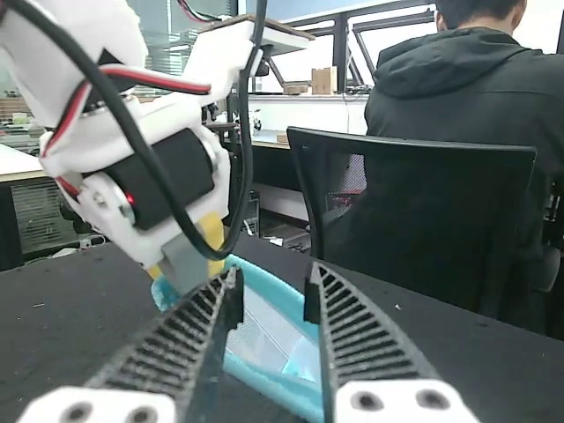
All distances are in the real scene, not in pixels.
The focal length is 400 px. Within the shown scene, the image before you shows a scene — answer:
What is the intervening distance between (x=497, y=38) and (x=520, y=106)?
145 millimetres

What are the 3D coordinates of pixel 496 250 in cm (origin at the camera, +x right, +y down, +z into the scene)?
(33.2, 6.2, 64.0)

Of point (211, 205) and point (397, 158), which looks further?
point (397, 158)

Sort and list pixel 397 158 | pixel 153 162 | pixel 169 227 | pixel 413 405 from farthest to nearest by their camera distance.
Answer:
pixel 397 158, pixel 169 227, pixel 153 162, pixel 413 405

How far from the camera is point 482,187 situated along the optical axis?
616mm

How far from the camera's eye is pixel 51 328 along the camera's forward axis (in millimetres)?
391

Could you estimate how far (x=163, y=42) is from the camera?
3.130 metres

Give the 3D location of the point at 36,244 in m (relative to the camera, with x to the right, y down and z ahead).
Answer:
(-1.189, 0.154, 1.872)

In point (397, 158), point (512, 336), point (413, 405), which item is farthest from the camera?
point (397, 158)

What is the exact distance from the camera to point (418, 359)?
0.086 metres

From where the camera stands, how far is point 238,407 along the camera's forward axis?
0.306 meters

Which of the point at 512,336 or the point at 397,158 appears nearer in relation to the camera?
the point at 512,336

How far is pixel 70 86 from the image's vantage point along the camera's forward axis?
0.128 m

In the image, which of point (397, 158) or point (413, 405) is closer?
point (413, 405)

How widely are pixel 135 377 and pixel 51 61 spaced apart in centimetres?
9.7

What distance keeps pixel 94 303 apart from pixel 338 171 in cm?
48.0

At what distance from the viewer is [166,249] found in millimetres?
162

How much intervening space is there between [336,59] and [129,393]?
2685mm

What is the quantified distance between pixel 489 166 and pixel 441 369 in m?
0.363

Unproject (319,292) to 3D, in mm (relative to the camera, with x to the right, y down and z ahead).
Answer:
(9, 23, 114)

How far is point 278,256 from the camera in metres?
0.573

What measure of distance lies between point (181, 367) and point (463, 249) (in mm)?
665

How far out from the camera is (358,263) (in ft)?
2.577
